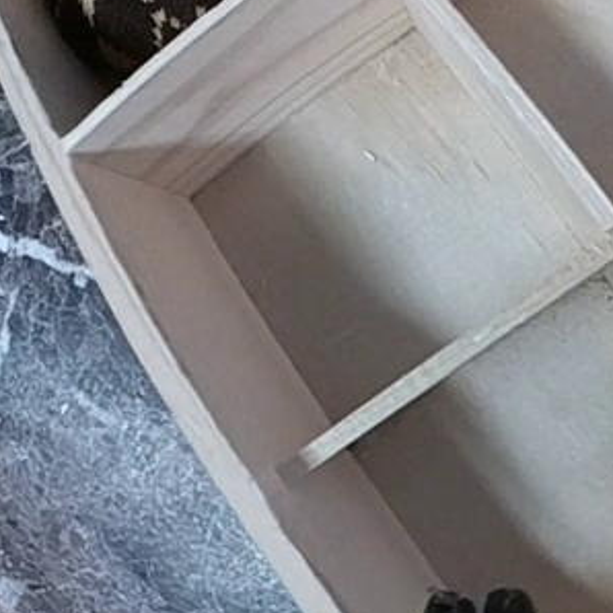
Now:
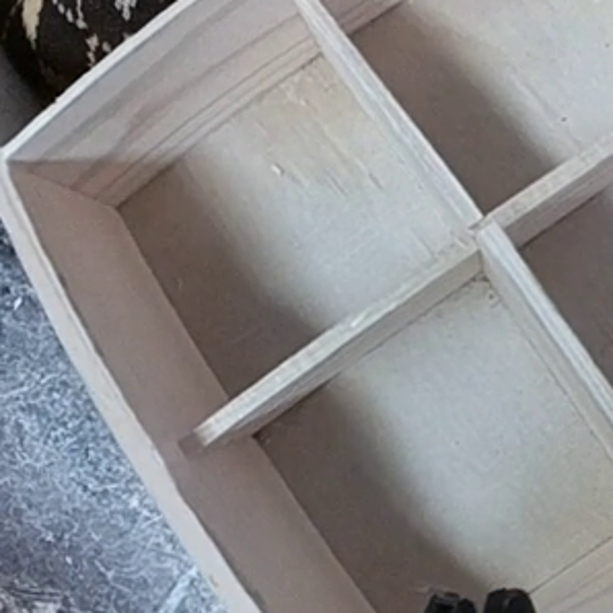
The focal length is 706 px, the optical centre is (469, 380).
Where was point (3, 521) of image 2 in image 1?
out of view
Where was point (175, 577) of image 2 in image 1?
out of view
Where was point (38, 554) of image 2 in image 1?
out of view
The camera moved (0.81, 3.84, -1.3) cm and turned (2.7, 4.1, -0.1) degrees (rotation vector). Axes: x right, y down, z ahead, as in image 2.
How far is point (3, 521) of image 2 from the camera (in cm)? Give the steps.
In image 1: out of view, so can't triangulate
Depth: about 18.0 cm
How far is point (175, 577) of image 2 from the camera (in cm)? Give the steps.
In image 1: out of view, so can't triangulate
Depth: about 17.7 cm
